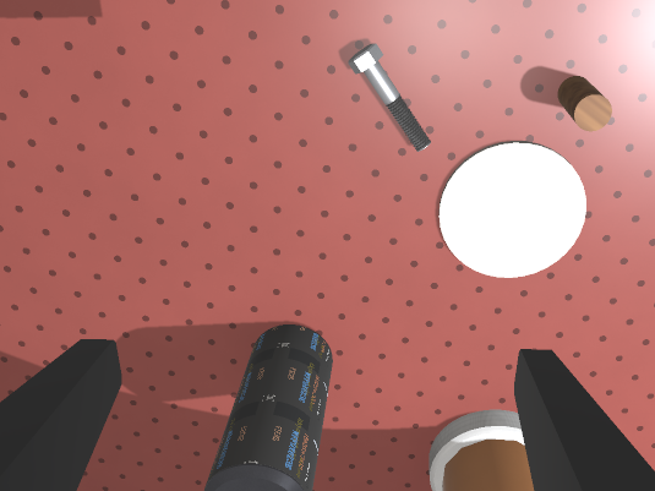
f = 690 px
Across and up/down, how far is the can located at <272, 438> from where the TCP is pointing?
4.3 cm to the left / 15.6 cm down

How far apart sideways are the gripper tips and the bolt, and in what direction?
1.7 cm to the right

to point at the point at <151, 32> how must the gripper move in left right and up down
10.8 cm to the left / 2.2 cm up

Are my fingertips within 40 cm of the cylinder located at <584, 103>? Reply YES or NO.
YES

